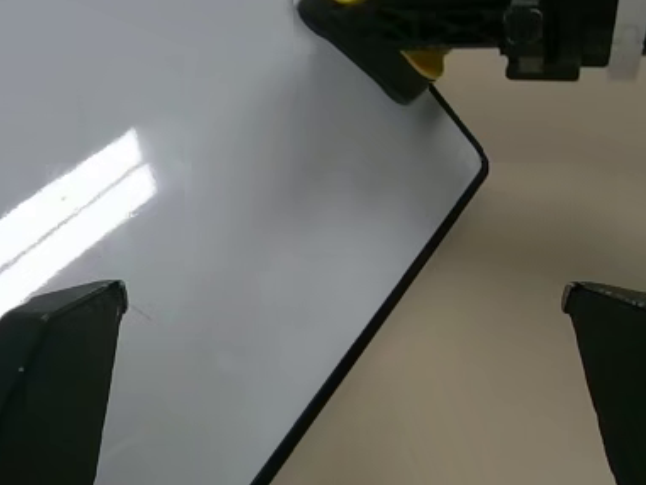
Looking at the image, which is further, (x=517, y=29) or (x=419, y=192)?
(x=419, y=192)

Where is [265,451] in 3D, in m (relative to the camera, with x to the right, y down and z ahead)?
(-0.019, 0.068, 0.215)

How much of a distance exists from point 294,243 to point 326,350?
0.04 meters

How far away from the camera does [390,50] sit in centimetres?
27.4

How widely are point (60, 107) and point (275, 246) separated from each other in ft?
0.29

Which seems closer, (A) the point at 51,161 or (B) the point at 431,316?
(A) the point at 51,161

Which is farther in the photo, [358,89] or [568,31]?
[358,89]

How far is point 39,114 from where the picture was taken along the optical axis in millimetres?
206

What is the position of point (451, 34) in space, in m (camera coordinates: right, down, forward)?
(0.048, -0.077, 0.250)

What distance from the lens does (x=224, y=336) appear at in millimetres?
222

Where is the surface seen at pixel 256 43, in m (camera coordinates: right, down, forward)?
(-0.027, -0.081, 0.272)

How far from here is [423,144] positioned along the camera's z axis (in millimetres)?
317

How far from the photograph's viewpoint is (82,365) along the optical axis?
0.08 metres

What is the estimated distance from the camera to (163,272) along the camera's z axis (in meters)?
0.22

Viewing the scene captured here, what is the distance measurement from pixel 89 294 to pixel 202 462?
129 mm

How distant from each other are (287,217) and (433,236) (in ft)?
0.26

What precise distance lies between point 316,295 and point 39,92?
11.9cm

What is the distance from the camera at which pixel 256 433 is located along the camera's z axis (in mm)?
215

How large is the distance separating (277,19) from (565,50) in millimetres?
117

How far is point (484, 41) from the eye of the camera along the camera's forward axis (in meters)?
0.25

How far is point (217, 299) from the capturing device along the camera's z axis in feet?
0.74
